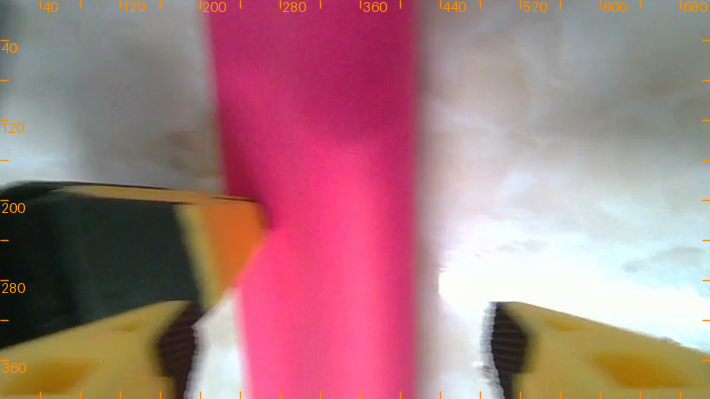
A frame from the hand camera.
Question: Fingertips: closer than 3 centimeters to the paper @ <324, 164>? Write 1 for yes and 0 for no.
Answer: 0

